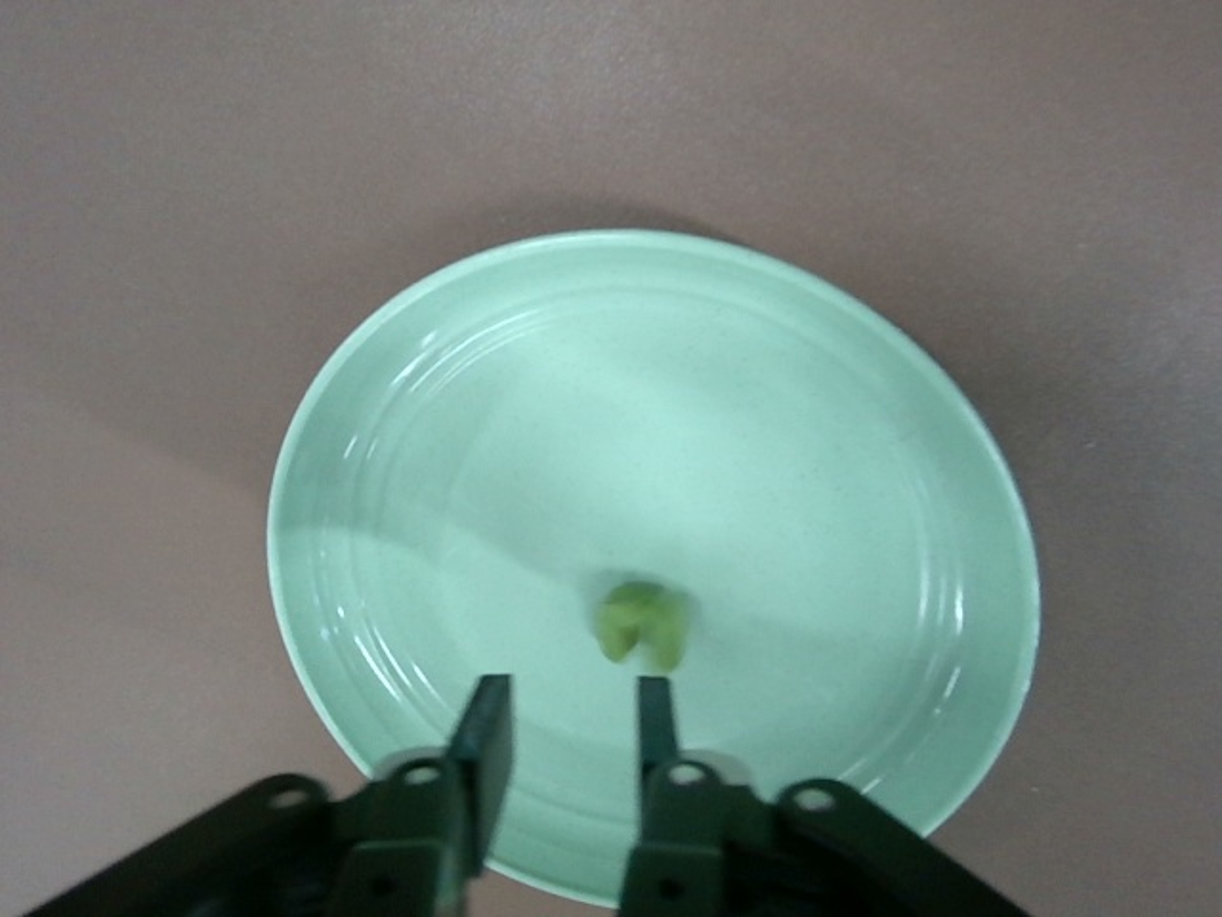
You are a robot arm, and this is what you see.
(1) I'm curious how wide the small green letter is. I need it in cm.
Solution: 2.8 centimetres
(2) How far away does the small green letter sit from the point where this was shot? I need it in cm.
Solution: 19.9 centimetres
